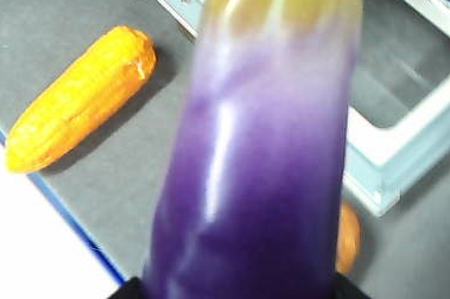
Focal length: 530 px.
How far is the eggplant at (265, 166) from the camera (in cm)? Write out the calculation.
True size ≈ 3.4 cm
Edge pixels: (171, 161), (343, 171)
Apparent size = √((343 − 171)² + (171 − 161)²) = 172 px
Depth = focal length × true size / apparent size = 530 × 3.4 / 172 = 10.5 cm
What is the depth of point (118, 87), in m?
0.385
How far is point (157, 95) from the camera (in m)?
0.416
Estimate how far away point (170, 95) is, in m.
0.416
